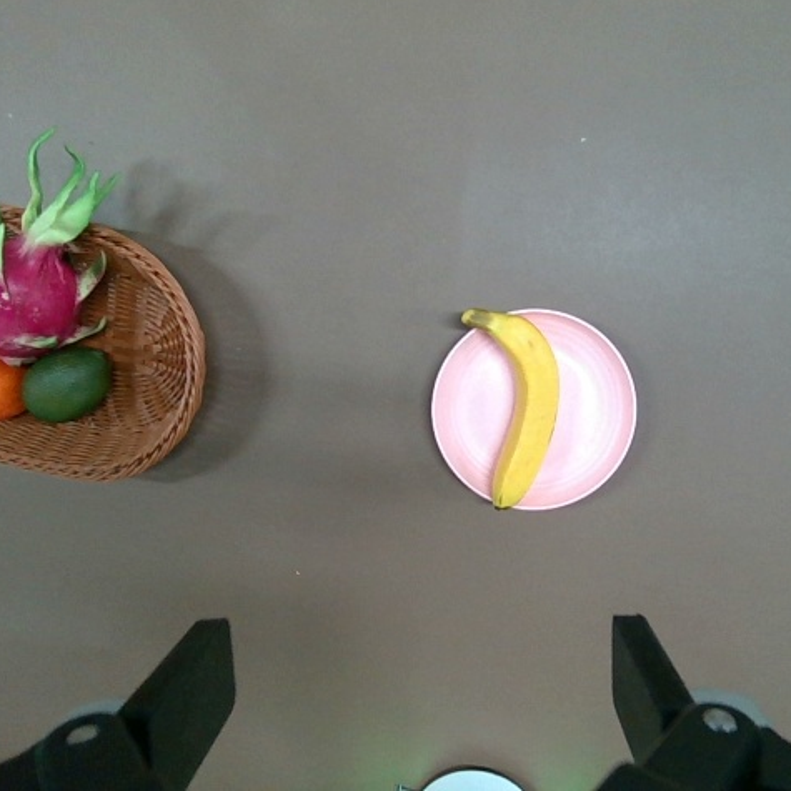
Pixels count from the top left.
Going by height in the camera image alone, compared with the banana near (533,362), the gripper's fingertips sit lower.
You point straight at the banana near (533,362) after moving 77 millimeters right and 39 millimeters up.
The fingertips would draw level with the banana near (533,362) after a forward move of 434 millimeters.
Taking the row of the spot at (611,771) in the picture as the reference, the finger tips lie above it.
